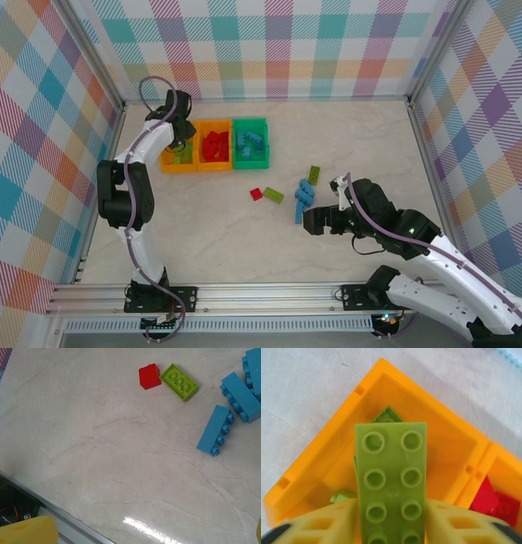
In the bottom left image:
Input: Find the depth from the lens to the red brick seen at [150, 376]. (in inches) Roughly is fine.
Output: 13in
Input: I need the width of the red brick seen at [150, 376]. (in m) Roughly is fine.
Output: 0.04m
